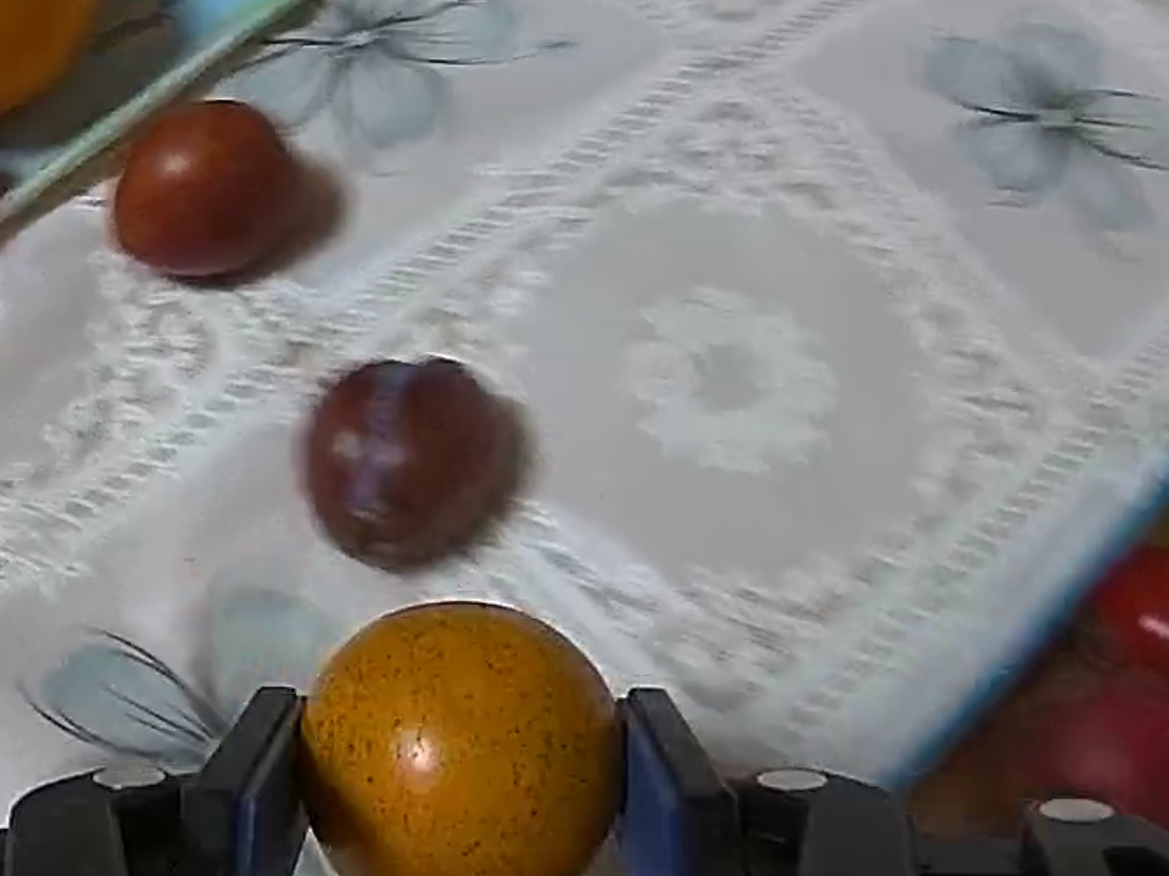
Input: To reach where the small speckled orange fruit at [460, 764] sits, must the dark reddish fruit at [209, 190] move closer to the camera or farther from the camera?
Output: closer
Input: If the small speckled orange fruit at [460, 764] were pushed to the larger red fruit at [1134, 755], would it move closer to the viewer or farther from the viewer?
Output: farther
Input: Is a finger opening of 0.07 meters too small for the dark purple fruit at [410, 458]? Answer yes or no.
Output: no
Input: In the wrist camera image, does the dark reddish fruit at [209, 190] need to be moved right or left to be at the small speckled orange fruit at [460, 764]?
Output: right
